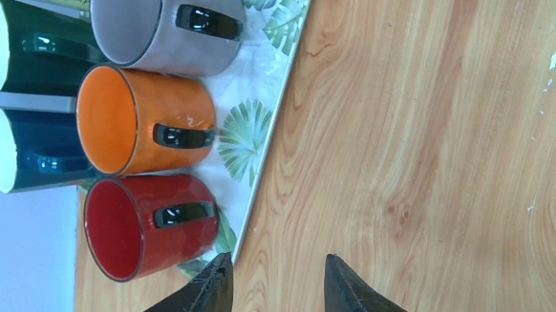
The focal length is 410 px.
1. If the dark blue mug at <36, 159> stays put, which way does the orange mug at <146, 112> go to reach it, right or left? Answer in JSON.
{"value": "left"}
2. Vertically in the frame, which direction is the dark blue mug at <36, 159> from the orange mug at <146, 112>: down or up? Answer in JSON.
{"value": "down"}
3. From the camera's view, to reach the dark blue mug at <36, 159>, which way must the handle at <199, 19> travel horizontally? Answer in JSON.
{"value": "left"}
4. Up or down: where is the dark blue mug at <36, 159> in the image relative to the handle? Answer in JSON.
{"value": "down"}
